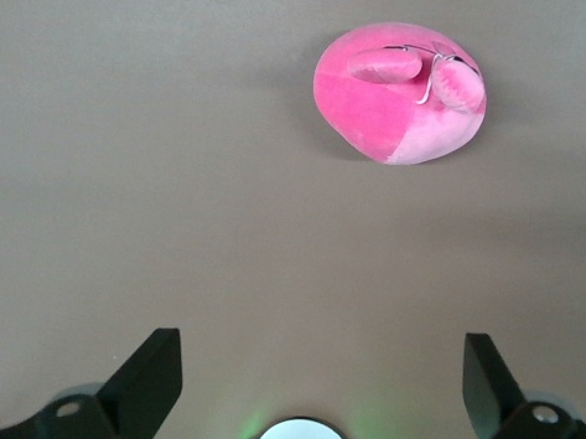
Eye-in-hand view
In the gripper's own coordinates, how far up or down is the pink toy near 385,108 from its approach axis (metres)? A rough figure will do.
up: 0.10
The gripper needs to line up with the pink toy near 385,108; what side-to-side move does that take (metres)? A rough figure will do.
right: 0.04
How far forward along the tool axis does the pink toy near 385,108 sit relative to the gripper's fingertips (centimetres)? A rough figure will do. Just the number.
29
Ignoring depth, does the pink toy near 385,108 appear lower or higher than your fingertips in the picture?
higher
